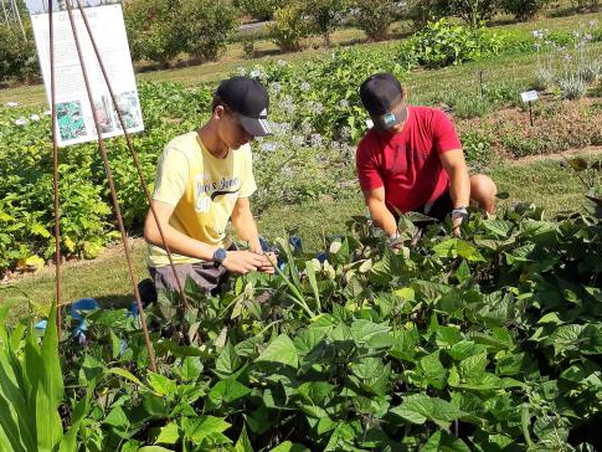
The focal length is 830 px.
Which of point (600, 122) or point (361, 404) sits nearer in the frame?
point (361, 404)

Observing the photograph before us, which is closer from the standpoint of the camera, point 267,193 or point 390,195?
point 390,195

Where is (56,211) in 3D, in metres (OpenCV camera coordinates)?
(-0.65, -0.04, 2.19)

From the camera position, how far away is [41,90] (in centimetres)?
2200

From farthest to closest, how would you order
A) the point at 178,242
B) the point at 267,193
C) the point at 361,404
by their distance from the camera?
the point at 267,193
the point at 178,242
the point at 361,404

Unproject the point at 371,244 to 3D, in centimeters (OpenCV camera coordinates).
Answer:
(24, 6, 283)

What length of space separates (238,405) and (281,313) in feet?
1.37

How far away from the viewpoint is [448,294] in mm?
2203

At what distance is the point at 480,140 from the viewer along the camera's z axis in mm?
7754

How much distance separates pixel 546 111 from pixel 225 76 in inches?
415

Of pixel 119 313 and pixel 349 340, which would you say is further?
pixel 119 313

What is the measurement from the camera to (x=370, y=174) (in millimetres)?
4198

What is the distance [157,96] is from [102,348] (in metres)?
10.5

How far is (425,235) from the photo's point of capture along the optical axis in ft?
9.51

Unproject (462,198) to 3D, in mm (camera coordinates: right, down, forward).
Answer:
(750, -130, 3907)

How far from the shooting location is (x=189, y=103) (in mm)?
11726

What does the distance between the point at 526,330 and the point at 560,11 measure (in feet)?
65.9

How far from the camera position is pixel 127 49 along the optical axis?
638 centimetres

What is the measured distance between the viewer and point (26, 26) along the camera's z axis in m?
29.1

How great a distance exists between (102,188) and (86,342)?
4479 mm

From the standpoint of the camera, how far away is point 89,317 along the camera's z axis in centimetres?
236

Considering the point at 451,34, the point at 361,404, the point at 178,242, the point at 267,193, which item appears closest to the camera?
the point at 361,404

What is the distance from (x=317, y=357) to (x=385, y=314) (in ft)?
1.24
